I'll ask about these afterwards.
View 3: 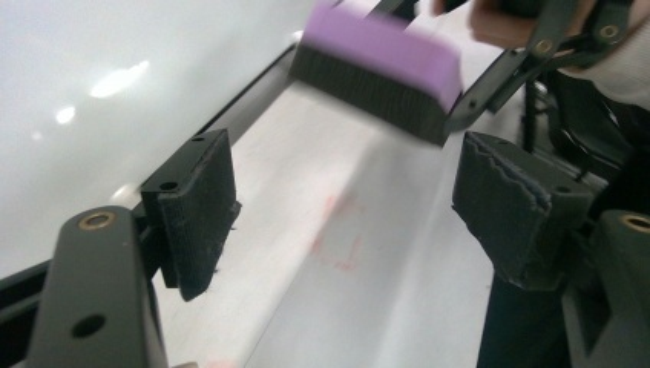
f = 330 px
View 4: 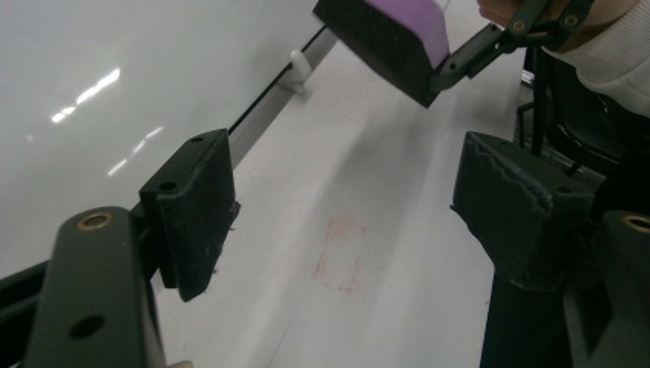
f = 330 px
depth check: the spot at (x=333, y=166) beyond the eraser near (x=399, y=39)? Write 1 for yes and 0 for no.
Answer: 1
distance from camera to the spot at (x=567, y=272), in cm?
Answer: 7.8cm
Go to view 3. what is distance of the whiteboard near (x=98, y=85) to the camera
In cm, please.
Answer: 14.9cm
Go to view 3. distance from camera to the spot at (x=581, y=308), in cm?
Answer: 7.0cm
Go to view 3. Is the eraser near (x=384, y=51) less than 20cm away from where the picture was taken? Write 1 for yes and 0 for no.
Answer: 1
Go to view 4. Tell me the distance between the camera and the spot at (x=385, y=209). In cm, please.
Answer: 23.5cm
